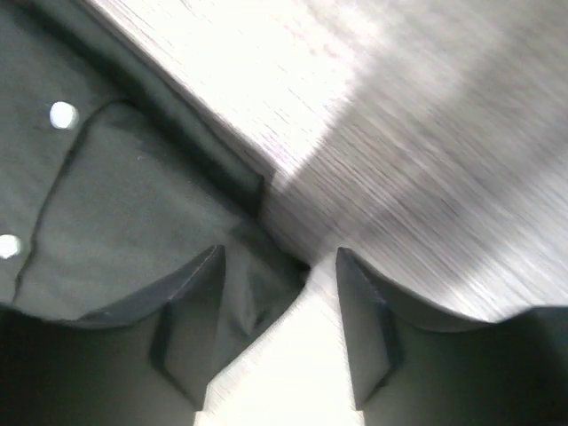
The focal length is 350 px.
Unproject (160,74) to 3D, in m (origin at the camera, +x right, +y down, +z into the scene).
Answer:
(-0.064, -0.071, 0.176)

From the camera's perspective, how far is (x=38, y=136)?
183 mm

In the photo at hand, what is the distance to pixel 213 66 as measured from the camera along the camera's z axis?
0.532ft

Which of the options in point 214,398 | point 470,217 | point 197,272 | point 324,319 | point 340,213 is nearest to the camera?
point 197,272

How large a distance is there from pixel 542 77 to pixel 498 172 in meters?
0.034

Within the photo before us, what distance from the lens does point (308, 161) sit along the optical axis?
16.0 centimetres

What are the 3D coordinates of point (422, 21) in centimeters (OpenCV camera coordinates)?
(4.9, -6.8, 12.2)

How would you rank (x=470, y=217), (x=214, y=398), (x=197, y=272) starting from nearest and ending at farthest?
(x=197, y=272) → (x=470, y=217) → (x=214, y=398)

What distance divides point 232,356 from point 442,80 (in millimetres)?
171

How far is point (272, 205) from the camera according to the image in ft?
0.579

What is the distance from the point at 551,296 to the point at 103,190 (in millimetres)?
211

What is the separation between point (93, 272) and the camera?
204 millimetres

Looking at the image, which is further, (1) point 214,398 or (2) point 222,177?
(1) point 214,398

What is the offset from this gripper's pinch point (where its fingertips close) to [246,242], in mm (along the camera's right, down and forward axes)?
(-16, -4, 16)

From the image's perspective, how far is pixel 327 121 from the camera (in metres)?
0.149

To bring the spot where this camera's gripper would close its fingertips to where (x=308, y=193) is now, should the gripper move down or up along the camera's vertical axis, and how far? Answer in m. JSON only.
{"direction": "up", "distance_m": 0.027}

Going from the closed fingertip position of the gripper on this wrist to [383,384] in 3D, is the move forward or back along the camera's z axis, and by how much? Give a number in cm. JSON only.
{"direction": "back", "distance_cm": 6.9}

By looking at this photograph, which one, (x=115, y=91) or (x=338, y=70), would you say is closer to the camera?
(x=338, y=70)

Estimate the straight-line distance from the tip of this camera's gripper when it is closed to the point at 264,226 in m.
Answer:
0.037

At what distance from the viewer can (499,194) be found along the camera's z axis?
0.131 meters

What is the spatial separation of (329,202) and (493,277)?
0.248 feet

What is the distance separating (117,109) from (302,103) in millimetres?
91

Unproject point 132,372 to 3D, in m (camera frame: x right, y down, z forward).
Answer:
(-0.028, 0.029, 0.062)

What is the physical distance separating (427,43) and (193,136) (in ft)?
0.355

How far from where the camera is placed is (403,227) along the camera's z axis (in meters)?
0.152

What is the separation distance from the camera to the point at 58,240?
0.663 ft

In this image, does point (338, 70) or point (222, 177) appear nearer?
point (338, 70)
